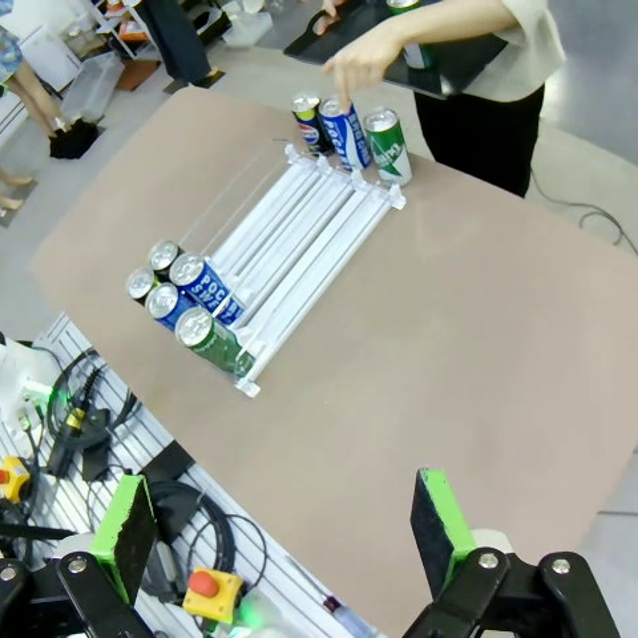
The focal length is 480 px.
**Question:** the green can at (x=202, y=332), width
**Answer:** 1.9 inches

